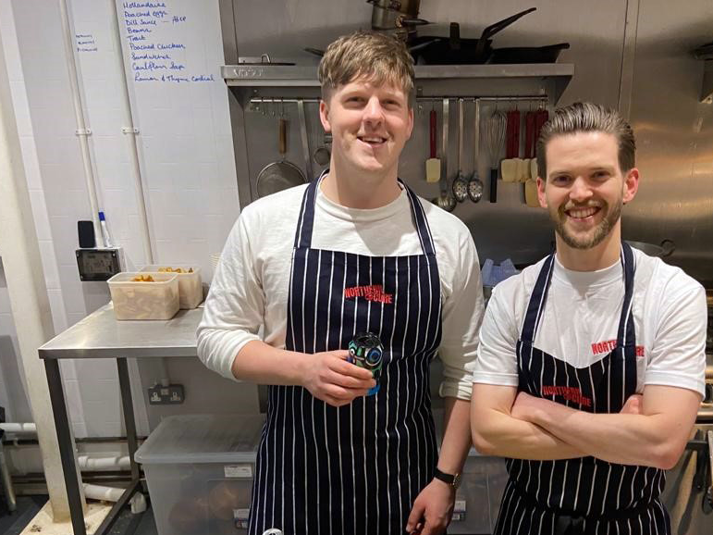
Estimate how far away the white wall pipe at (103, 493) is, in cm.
319.1
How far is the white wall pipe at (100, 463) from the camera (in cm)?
325.6
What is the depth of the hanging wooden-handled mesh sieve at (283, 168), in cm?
285.9
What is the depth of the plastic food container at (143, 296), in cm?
268.9
